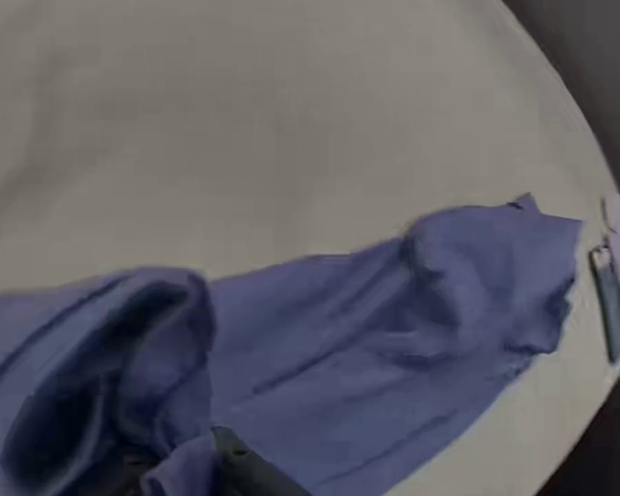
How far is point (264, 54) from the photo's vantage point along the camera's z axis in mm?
303

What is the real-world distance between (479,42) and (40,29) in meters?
0.60

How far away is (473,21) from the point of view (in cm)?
58.3

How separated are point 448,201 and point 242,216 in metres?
0.20

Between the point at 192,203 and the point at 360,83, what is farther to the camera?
the point at 360,83

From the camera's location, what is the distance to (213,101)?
0.26m

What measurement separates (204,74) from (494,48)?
1.786ft

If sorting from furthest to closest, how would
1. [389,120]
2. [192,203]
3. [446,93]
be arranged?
[446,93]
[389,120]
[192,203]

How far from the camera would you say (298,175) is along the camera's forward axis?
270mm

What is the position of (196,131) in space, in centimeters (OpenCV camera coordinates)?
(-7.2, -7.8, 24.4)

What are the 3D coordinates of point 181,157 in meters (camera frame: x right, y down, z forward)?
(-0.079, -0.058, 0.233)

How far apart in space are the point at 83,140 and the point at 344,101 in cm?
21.4

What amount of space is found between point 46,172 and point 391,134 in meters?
0.28

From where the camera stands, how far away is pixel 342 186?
0.28 meters

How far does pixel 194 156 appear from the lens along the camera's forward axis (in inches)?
9.32

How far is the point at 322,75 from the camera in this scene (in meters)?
0.33

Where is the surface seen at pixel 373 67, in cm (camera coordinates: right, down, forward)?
(7.2, -17.6, 36.7)

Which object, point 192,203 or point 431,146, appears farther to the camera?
point 431,146

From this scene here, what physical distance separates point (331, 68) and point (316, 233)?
16.9 centimetres

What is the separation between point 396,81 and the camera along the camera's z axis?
0.38 m

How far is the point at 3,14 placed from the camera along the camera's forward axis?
0.20 meters

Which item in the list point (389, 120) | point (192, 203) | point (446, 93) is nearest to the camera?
point (192, 203)

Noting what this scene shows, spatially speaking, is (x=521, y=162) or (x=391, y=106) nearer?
(x=391, y=106)
